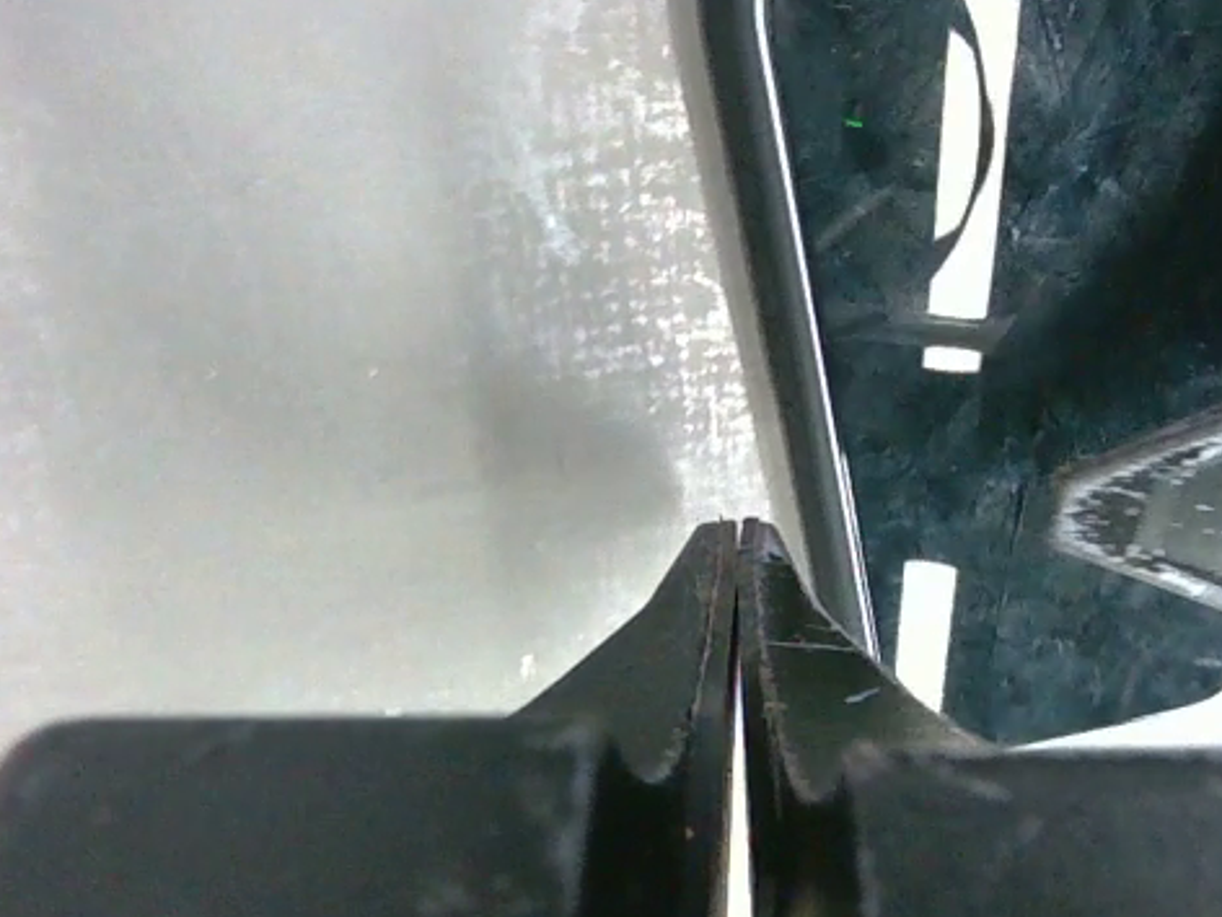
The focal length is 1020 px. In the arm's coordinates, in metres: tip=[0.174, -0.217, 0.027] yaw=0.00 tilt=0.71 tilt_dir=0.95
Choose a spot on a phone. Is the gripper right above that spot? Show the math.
Phone: at (995, 73)
Where the gripper would land: (696, 513)
Gap right in the picture ≈ 0.040 m
Gap up in the picture ≈ 0.066 m
Picture right, in the arm's axes = (cos(yaw), sin(yaw)) = (cos(0.00), sin(0.00)) = (1.000, 0.000)
Picture up, in the arm's axes = (-sin(yaw), cos(yaw)) = (0.000, 1.000)
Move = gap right * picture right + gap up * picture up = 0.040 * (1.000, 0.000) + 0.066 * (0.000, 1.000) = (0.040, 0.066) m
New position = tip + move = (0.174, -0.217) + (0.040, 0.066) = (0.214, -0.151) m
Length of the move = sqrt(0.040^2 + 0.066^2) = 0.077 m
Lined up (within 0.02 m)? 0.077 >= 0.02, so no
